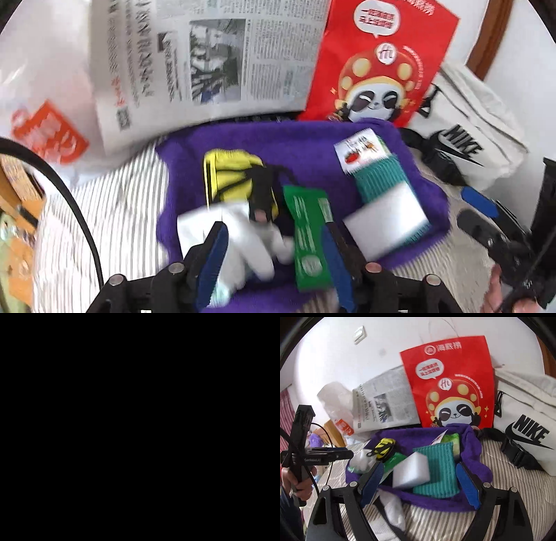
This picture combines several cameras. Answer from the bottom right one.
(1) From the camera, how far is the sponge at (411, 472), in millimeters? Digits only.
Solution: 168
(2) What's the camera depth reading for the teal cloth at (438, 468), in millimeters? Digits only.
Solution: 196
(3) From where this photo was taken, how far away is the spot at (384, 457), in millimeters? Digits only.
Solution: 286
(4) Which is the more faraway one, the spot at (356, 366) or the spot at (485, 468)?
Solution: spot at (356, 366)
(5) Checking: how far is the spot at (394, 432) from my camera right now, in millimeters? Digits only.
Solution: 371
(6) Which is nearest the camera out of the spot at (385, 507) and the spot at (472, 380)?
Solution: spot at (385, 507)
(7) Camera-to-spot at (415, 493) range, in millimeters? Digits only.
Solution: 183
